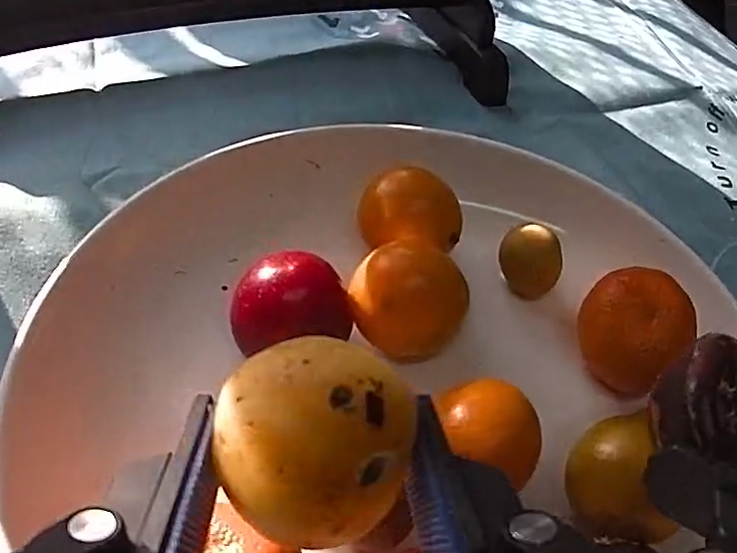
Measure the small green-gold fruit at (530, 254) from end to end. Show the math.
Real size ≈ 2.9 cm
Edges: (530, 223), (530, 300)
Apparent size = 300 − 223 = 77 px
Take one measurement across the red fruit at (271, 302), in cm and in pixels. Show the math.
Real size ≈ 3.6 cm
Edges: (229, 310), (345, 290)
Apparent size = √((345 − 229)² + (310 − 290)²) = 118 px
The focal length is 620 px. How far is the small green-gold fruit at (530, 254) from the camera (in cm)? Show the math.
Depth = focal length × real size ÷ apparent size = 620 × 2.9 ÷ 77 = 23.4 cm
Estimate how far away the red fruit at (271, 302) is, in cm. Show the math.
Depth = focal length × real size ÷ apparent size = 620 × 3.6 ÷ 118 = 18.9 cm
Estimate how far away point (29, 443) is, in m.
0.152
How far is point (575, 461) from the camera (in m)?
0.160
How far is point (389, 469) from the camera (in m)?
0.099
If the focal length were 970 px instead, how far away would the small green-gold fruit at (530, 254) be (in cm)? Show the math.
Depth = focal length × real size ÷ apparent size = 970 × 2.9 ÷ 77 = 36.5 cm
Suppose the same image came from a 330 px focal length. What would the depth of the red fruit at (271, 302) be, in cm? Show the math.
Depth = focal length × real size ÷ apparent size = 330 × 3.6 ÷ 118 = 10.1 cm
